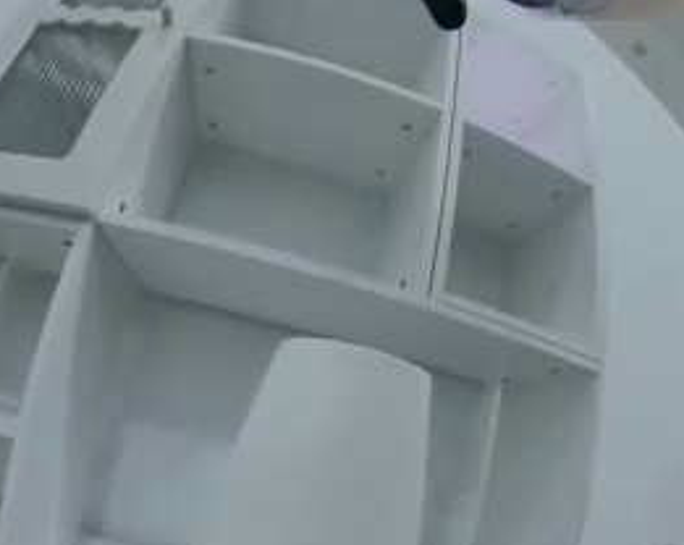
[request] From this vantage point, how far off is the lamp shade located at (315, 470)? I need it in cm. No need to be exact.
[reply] ~19 cm
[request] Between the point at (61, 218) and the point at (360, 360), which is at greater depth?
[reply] The point at (61, 218)
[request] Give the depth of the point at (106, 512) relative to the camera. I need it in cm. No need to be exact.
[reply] ~48 cm
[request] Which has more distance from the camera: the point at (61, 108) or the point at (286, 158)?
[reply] The point at (286, 158)
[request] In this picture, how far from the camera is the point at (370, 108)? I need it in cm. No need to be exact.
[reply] ~62 cm
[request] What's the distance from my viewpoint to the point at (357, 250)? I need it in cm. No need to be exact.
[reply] ~75 cm
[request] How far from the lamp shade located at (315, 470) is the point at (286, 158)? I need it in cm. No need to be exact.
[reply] ~67 cm
